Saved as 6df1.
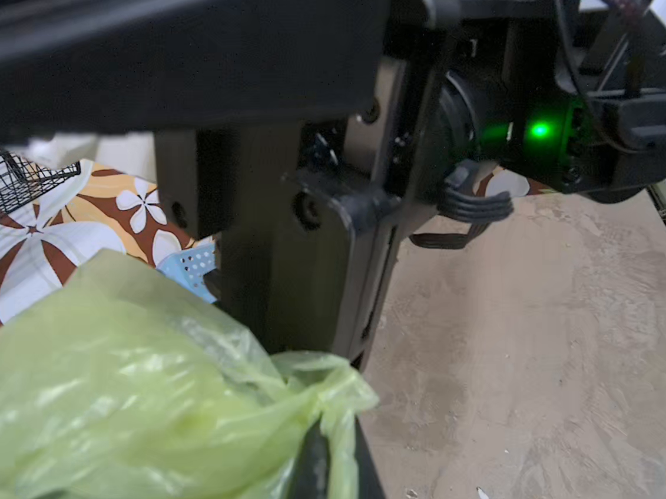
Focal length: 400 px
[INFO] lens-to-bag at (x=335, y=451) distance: 0.082 metres.
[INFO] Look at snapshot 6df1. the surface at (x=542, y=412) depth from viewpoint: 0.353 metres.
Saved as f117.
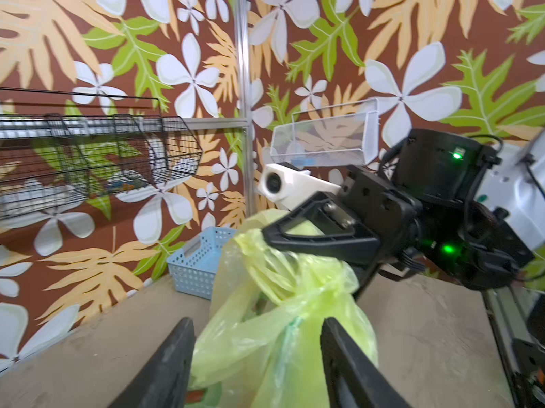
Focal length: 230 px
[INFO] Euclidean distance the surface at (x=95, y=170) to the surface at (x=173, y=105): 0.258 metres.
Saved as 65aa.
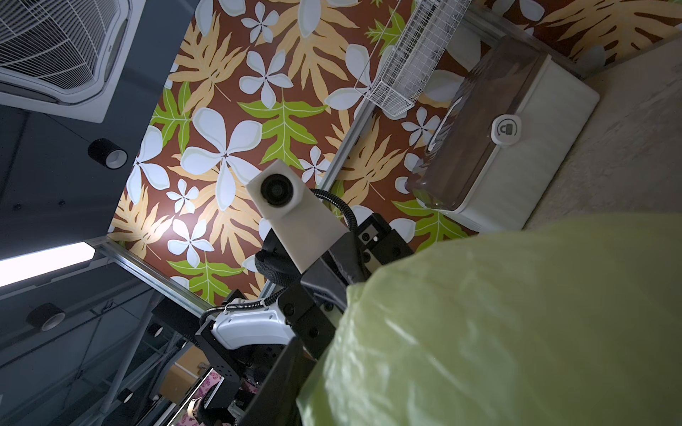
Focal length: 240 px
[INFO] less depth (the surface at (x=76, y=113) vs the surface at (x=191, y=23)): The surface at (x=191, y=23).
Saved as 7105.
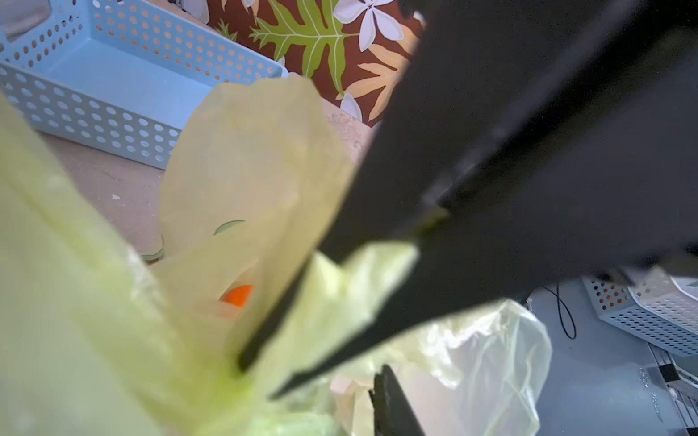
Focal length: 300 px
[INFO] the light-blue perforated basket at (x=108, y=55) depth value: 0.437 metres.
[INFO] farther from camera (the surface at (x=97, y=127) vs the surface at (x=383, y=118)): The surface at (x=97, y=127).
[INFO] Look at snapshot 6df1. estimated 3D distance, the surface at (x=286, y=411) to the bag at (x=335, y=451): 0.012 metres.
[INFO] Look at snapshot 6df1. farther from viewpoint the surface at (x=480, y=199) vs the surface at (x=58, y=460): The surface at (x=480, y=199).
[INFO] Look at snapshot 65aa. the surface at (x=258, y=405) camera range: 0.062 metres.
